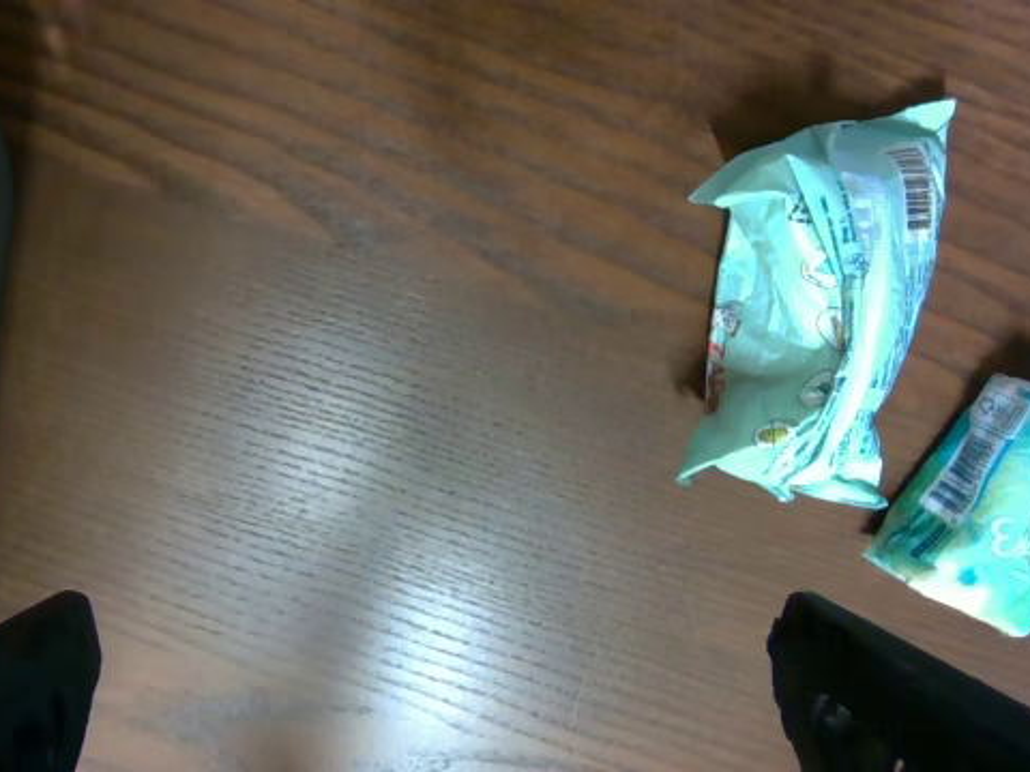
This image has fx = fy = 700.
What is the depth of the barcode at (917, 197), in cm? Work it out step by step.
Physical span ≈ 2.4 cm
Edge pixels: (903, 146), (927, 229)
Span in the image = √((927 - 903)² + (229 - 146)²) = 86 px
Distance = focal length × physical span / span in the image = 700 × 2.4 / 86 = 19.5 cm
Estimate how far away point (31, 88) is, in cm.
22.5
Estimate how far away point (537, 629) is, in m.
0.273
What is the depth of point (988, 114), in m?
0.209
